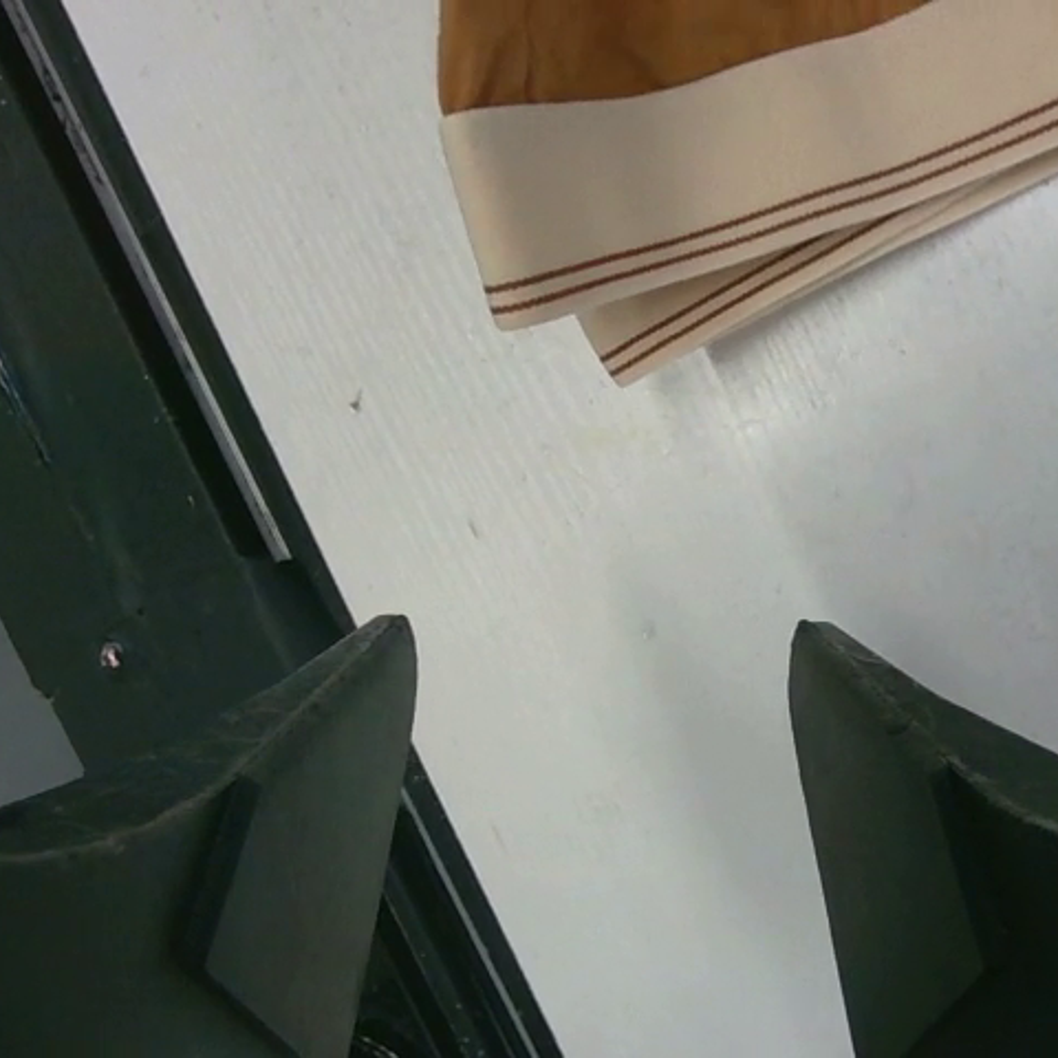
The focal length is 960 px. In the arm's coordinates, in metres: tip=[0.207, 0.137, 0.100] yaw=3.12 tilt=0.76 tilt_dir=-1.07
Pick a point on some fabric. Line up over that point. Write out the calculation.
Fabric: pixel (757, 120)
Spot straight below the gripper: (767, 525)
Gap right in the picture ≈ 0.000 m
Gap up in the picture ≈ 0.088 m
Picture right, in the arm's axes = (cos(yaw), sin(yaw)) = (cos(3.12), sin(3.12)) = (-1.000, 0.022)
Picture up, in the arm's axes = (-sin(yaw), cos(yaw)) = (-0.022, -1.000)
Move = gap right × picture right + gap up × picture up = 0.000 × (-1.000, 0.022) + 0.088 × (-0.022, -1.000) = (-0.002, -0.088) m
New position = tip + move = (0.207, 0.137) + (-0.002, -0.088) = (0.205, 0.049) m
Distance to move = √((-0.002)² + (-0.088)²) = 0.088 m
Lined up before moving (within 0.02 m)? 0.088 ≥ 0.02, so no
